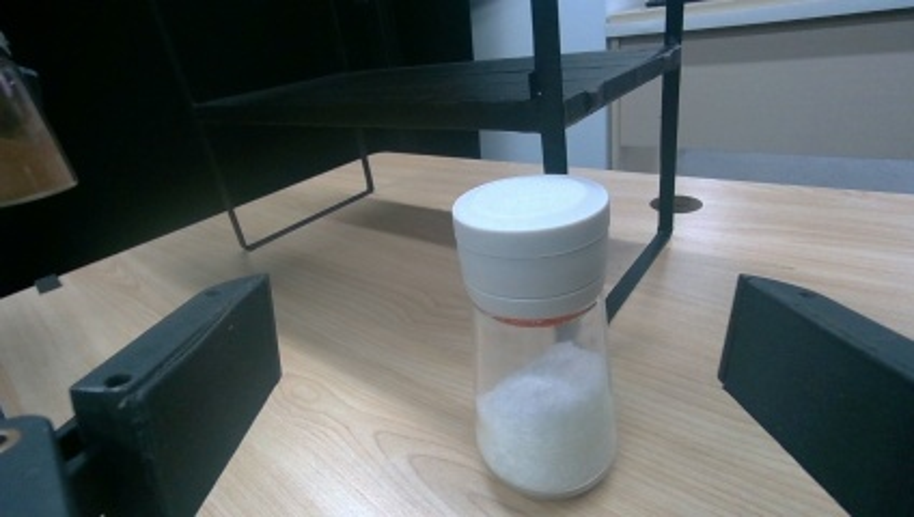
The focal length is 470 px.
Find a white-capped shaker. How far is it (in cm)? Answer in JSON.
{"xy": [535, 345], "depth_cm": 17.7}
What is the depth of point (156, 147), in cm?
121.3
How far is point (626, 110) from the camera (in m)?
1.539
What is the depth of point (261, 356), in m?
0.088
